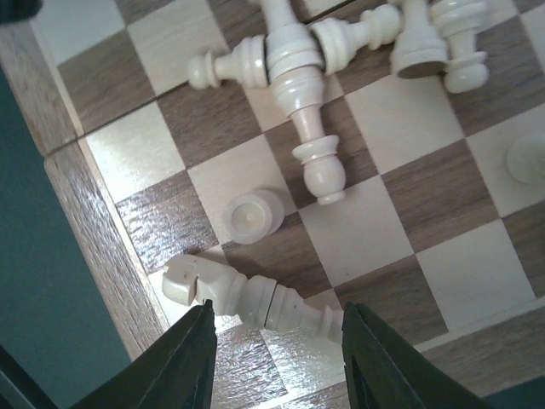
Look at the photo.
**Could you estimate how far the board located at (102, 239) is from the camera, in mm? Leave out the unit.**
125

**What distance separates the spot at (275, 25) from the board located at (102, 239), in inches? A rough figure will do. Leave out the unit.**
4

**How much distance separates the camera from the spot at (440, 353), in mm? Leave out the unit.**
115

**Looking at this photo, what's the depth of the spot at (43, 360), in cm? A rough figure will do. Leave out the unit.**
16

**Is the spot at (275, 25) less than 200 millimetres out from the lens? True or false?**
True

